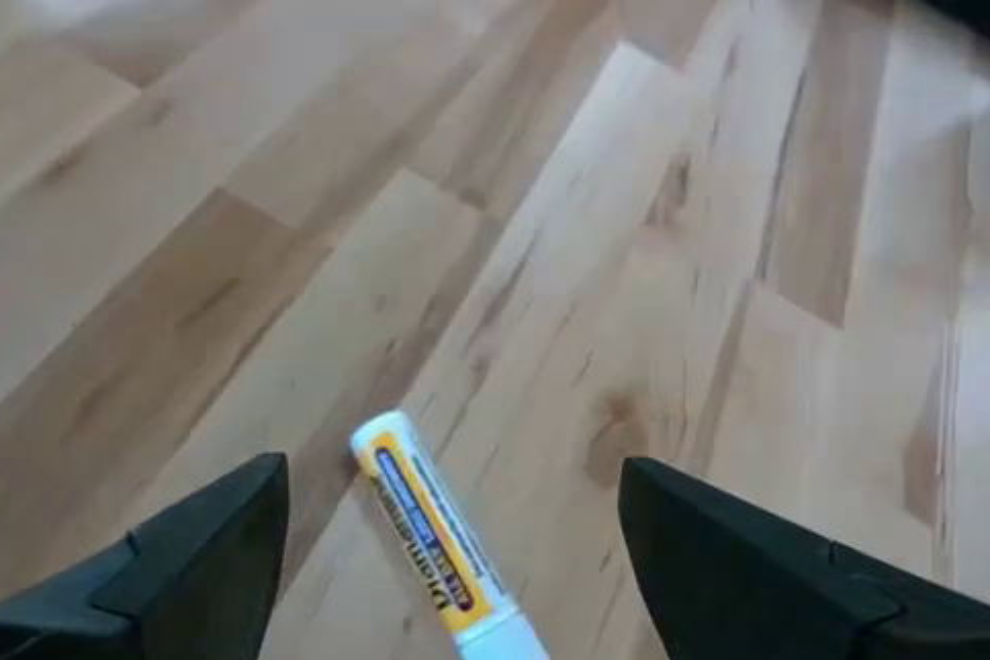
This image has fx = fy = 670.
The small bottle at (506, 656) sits 75 millimetres from the gripper's fingertips.
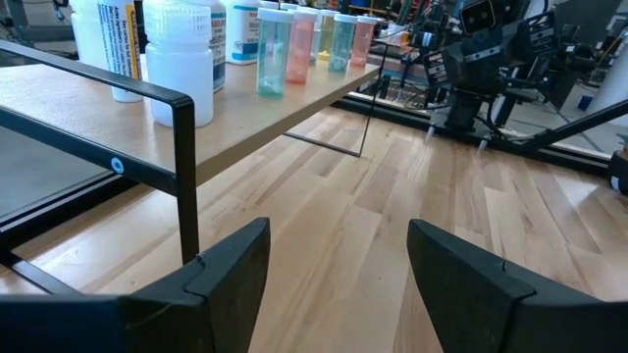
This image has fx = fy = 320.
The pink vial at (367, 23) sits 373 millimetres from the gripper's fingertips.
